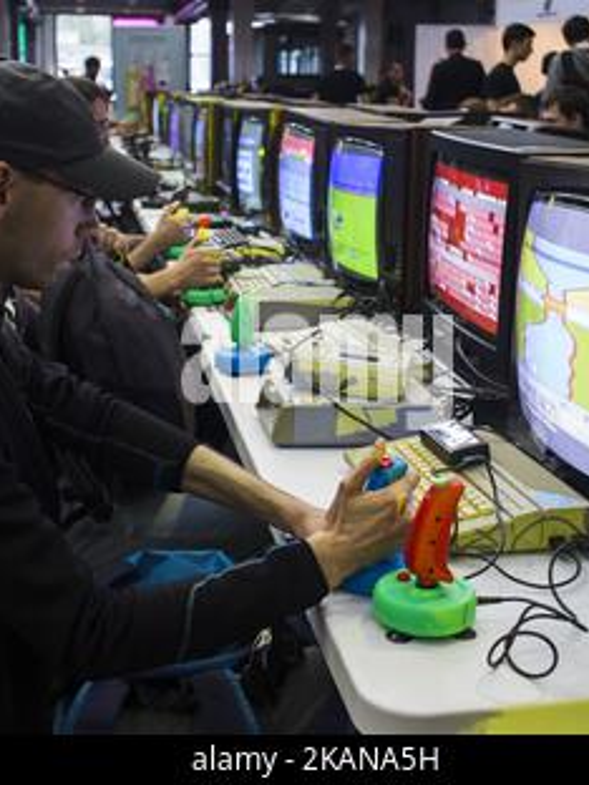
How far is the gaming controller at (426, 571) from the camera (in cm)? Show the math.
Edges: (431, 484), (450, 639)
Physical span ≈ 17.8 cm
Apparent span = √((450 − 431)² + (639 − 484)²) = 156 px
Focal length ≈ 1050 px
Distance from the camera = focal length × physical span ÷ apparent span = 1050 × 17.8 ÷ 156 = 119.8 cm
